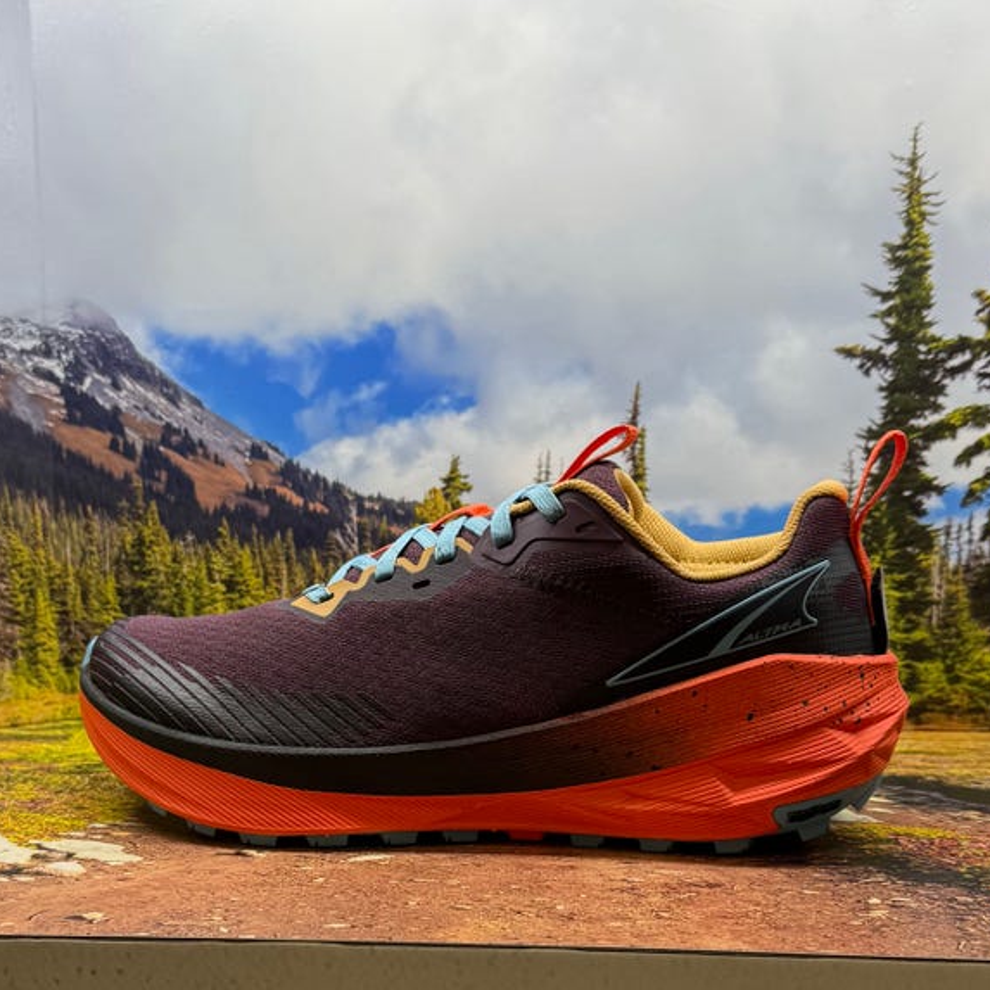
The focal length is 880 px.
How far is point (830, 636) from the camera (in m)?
0.317
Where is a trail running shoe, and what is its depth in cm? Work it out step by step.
Pixel: (524, 683)
Edges: (88, 724), (883, 641)
Span in the image = sqrt((883 - 88)**2 + (724 - 641)**2) = 799 px
Actual span ~ 28.7 cm
Depth = focal length * actual span / span in the image = 880 * 28.7 / 799 = 31.6 cm
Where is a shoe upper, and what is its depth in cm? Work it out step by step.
Pixel: (496, 626)
Edges: (88, 695), (863, 571)
Span in the image = sqrt((863 - 88)**2 + (695 - 571)**2) = 785 px
Actual span ~ 28.7 cm
Depth = focal length * actual span / span in the image = 880 * 28.7 / 785 = 32.2 cm
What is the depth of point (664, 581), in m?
0.315
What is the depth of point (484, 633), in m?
0.324
